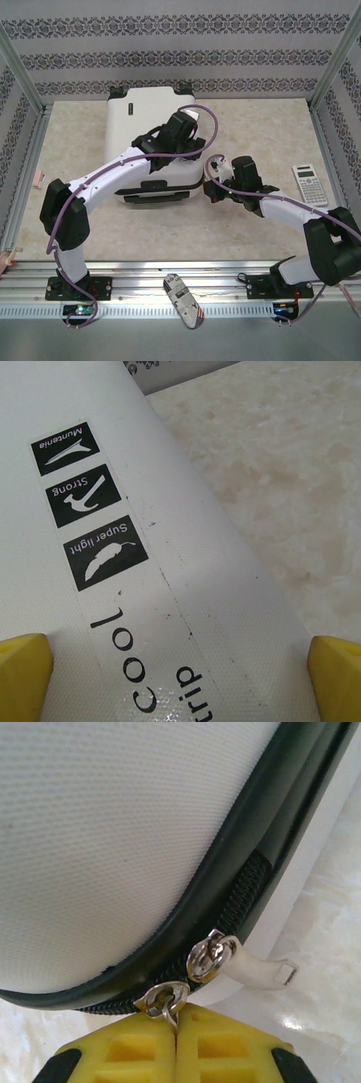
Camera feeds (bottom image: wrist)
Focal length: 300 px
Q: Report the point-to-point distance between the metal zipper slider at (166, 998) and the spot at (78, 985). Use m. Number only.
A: 0.024
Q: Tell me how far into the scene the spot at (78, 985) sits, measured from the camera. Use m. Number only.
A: 0.078
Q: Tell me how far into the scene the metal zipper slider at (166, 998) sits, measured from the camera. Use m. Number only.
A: 0.080
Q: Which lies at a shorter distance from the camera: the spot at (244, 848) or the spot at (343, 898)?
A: spot at (244, 848)
